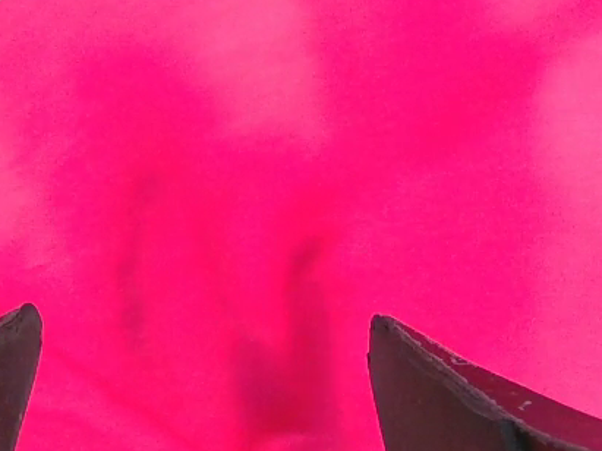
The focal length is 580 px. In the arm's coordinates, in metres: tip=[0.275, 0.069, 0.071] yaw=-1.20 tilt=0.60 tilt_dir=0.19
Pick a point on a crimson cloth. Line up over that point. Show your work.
Crimson cloth: pixel (251, 128)
Going straight down, the gripper lands at: (189, 258)
Gap right in the picture ≈ 0.021 m
Gap up in the picture ≈ 0.046 m
Picture right, in the arm's axes = (cos(yaw), sin(yaw)) = (cos(-1.20), sin(-1.20)) = (0.362, -0.932)
Picture up, in the arm's axes = (-sin(yaw), cos(yaw)) = (0.932, 0.362)
Move = gap right * picture right + gap up * picture up = 0.021 * (0.362, -0.932) + 0.046 * (0.932, 0.362) = (0.050, -0.003) m
Target = tip + move = (0.275, 0.069) + (0.050, -0.003) = (0.325, 0.066) m
Length of the move = sqrt(0.050^2 + (-0.003)^2) = 0.050 m
Lined up to begin with (within 0.02 m)? 0.050 >= 0.02, so no
